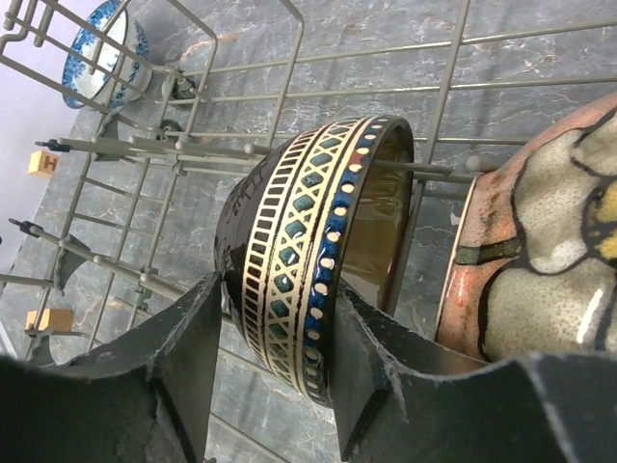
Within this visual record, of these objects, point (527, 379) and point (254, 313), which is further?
point (254, 313)

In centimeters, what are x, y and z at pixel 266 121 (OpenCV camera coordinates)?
(-3.5, -9.0, 33.8)

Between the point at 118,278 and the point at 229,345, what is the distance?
0.165m

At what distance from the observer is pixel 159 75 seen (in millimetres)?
436

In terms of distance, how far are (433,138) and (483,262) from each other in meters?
0.177

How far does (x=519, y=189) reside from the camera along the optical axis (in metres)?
0.098

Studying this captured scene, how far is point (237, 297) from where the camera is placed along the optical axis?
136mm

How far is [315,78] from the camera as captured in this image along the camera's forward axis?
0.320 meters

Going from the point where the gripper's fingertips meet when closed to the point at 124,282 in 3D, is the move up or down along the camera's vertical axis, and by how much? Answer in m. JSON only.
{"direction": "down", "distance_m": 0.032}

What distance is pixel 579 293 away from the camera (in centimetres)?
8.1

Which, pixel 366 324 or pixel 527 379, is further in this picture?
pixel 366 324

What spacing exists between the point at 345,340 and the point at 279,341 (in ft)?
0.125

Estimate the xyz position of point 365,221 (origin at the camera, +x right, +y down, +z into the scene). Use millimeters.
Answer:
(26, -5, 199)

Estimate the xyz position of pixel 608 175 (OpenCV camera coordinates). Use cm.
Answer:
(5.6, -1.1, 8.3)

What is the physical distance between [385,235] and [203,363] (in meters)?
0.121

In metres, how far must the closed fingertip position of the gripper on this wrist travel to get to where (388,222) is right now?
0.076

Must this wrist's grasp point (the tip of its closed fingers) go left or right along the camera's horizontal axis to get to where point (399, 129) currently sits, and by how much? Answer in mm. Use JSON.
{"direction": "right", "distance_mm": 46}

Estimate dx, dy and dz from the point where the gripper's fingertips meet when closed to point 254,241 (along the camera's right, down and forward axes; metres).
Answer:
(-0.004, -0.014, -0.020)

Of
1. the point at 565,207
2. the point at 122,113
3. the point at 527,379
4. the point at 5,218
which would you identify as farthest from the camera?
the point at 5,218

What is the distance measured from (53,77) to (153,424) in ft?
2.131

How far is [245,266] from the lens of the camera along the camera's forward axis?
130mm

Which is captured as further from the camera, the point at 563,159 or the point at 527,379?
the point at 563,159

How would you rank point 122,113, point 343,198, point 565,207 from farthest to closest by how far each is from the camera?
1. point 122,113
2. point 343,198
3. point 565,207

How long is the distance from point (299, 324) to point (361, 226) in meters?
0.087

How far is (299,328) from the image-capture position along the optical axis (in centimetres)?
12.1

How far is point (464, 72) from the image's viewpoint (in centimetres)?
25.9

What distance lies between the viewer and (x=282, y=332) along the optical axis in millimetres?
125
